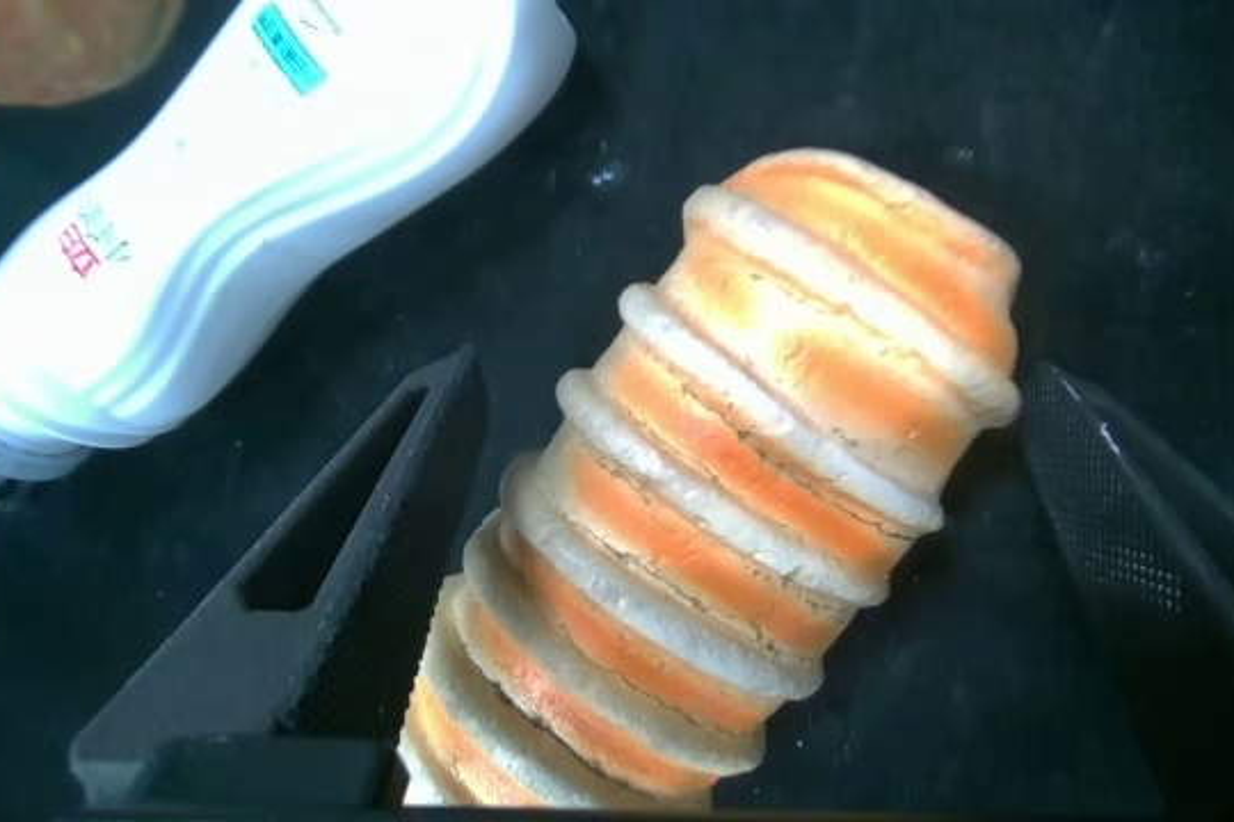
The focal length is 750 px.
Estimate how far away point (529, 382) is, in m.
0.147
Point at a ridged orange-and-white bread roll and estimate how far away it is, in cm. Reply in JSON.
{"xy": [748, 478], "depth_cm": 10.7}
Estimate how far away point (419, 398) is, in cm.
11.2
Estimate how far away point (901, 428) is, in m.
0.106
